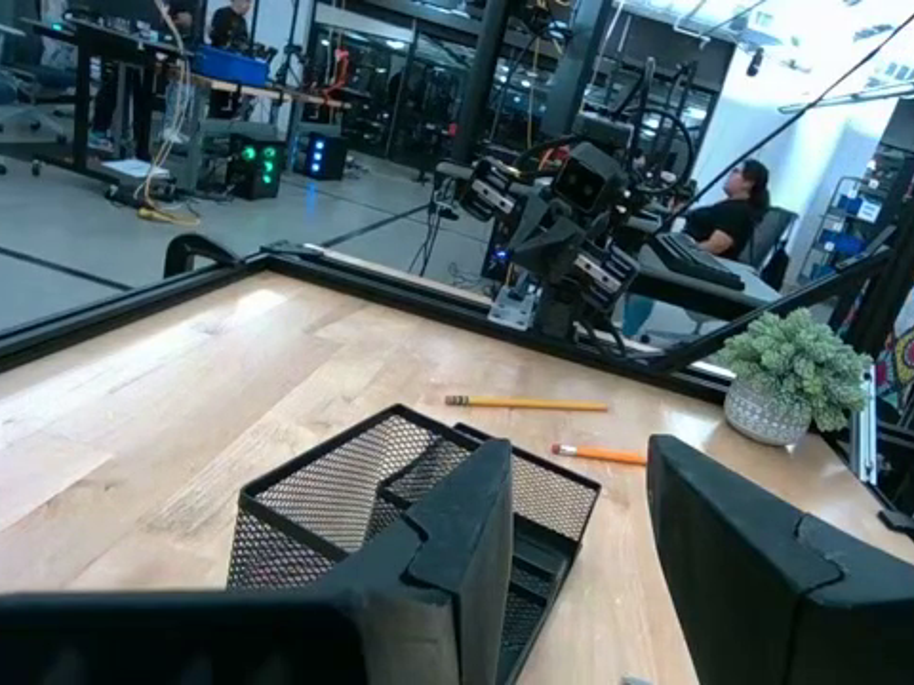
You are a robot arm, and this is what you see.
Width-wise, the small green plant comes in at 136 millimetres.
Looking at the small green plant and the orange pencil at pixel (595,453), the camera sits closer to the orange pencil.
Going straight from the small green plant at pixel (789,354) to the yellow pencil at pixel (459,400) covers 343 millimetres.
